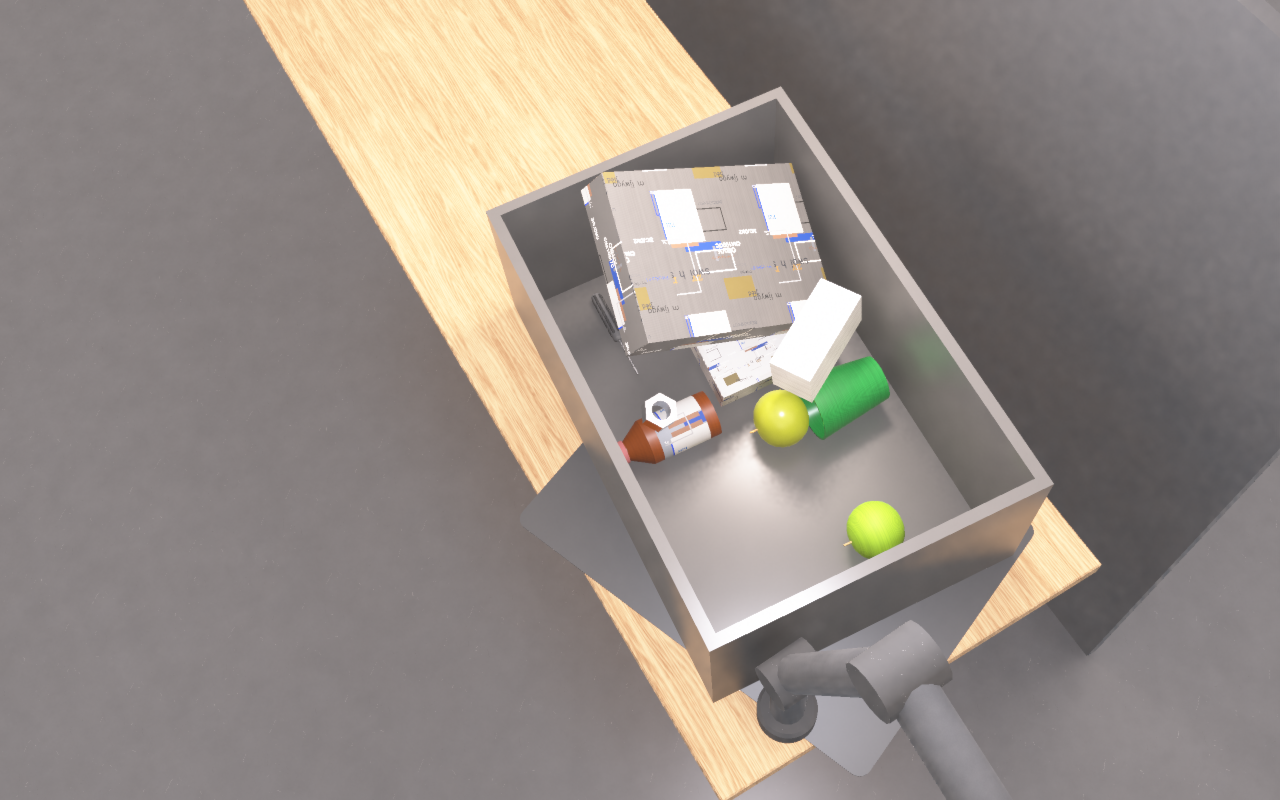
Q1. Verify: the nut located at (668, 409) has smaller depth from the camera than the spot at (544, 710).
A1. Yep

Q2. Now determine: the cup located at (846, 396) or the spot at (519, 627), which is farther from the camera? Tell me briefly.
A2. It's the spot at (519, 627).

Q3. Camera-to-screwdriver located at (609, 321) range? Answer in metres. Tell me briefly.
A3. 1.67m.

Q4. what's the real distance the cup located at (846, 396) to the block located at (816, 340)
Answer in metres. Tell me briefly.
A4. About 0.10m apart.

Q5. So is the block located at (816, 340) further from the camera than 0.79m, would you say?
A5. Yep

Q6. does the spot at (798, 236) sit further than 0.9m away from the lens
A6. Yep

